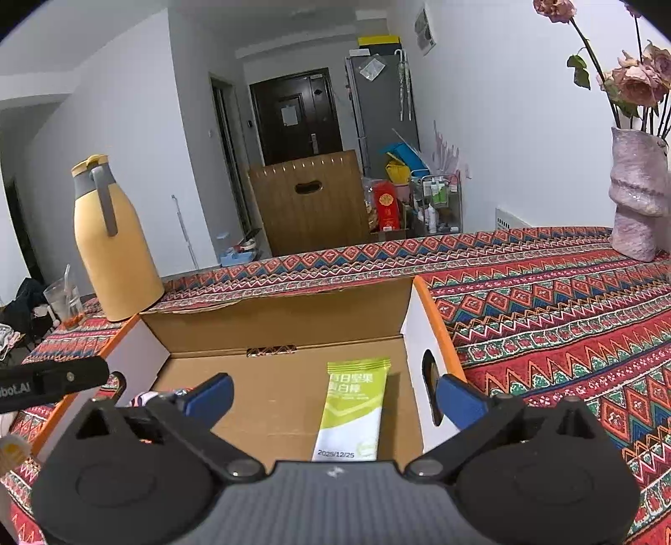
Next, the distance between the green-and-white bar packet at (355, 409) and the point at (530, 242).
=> 47.4 centimeters
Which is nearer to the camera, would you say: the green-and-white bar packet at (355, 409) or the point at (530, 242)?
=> The green-and-white bar packet at (355, 409)
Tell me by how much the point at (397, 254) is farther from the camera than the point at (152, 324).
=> 18.7 centimeters
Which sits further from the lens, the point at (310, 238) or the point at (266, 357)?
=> The point at (310, 238)
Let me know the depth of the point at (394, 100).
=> 237.5 centimeters
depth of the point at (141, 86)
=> 183.9 centimeters
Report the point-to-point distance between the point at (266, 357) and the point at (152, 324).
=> 15.0 centimeters
